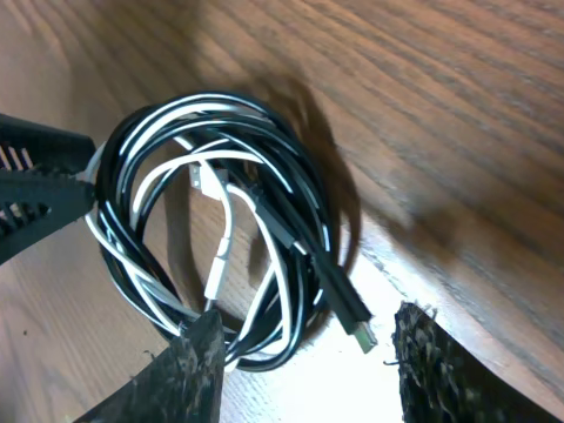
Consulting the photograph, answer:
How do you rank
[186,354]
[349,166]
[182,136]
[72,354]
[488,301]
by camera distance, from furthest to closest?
[72,354]
[182,136]
[349,166]
[488,301]
[186,354]

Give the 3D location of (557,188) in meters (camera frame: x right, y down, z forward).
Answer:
(0.078, -0.006, 0.103)

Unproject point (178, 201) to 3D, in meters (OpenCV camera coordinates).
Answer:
(-0.053, -0.005, 0.197)

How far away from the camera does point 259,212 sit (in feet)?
0.468

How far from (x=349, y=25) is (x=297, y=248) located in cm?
8.3

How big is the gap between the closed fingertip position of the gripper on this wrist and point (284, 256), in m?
0.050

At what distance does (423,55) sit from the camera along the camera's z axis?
0.122 metres

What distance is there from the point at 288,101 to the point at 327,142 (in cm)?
2.5

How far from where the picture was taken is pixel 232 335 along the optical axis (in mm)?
168

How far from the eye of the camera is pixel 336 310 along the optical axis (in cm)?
12.3

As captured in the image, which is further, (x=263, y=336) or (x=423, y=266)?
(x=263, y=336)

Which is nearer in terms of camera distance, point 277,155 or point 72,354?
point 277,155

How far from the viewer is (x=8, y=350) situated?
33.8cm

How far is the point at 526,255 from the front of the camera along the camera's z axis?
10.8cm

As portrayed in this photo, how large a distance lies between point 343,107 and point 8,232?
0.141 m

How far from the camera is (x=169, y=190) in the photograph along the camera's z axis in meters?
0.201

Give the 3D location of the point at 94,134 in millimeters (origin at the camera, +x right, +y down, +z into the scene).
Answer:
(-115, -47, 239)

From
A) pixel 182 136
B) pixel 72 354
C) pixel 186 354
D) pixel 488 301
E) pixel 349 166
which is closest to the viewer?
pixel 186 354

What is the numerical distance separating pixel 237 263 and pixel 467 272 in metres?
0.098

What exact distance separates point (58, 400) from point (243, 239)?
22.8 centimetres

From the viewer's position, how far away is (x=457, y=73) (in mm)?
117

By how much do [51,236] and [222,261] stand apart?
17.6 cm

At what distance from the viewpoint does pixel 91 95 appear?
0.781 feet

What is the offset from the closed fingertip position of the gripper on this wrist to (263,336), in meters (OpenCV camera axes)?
(-0.012, 0.015, 0.055)

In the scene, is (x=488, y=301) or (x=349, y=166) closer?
(x=488, y=301)

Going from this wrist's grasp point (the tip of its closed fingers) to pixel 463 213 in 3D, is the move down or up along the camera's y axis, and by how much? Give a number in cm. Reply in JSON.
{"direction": "up", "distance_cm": 3.4}

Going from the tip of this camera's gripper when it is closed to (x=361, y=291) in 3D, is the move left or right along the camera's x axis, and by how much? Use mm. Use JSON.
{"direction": "right", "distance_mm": 25}
